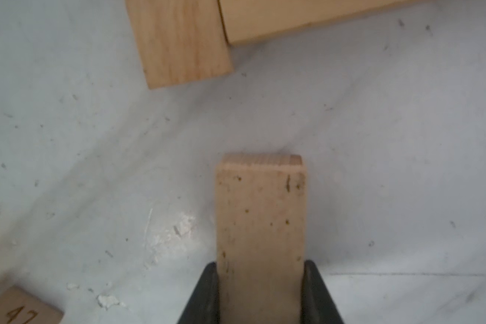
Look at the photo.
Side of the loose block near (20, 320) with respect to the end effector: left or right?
left

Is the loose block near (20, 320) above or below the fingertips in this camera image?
below

